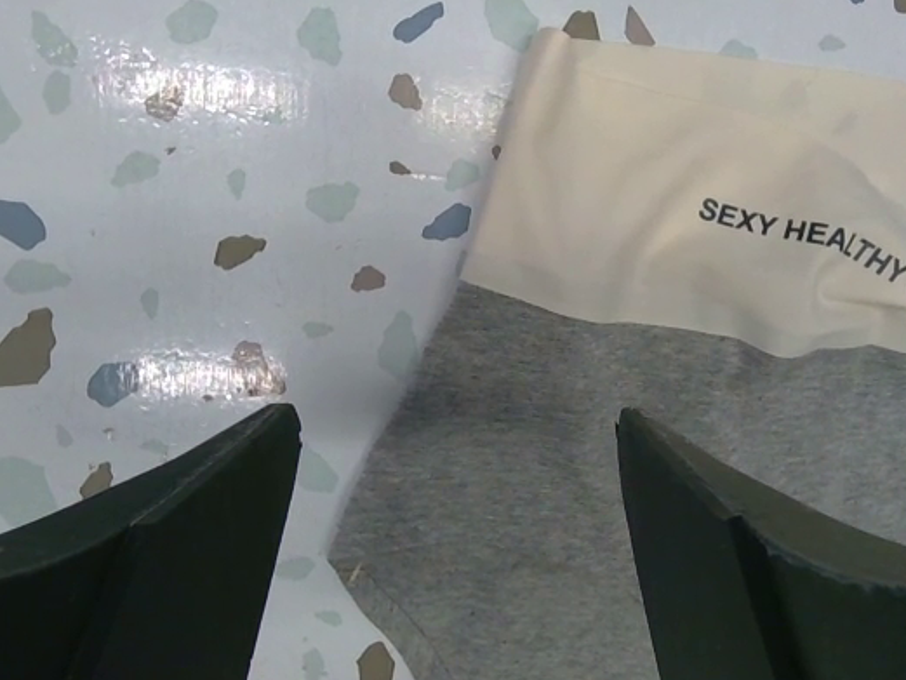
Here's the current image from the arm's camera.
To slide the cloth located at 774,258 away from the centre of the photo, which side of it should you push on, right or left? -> left
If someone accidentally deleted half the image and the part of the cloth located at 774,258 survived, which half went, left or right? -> left
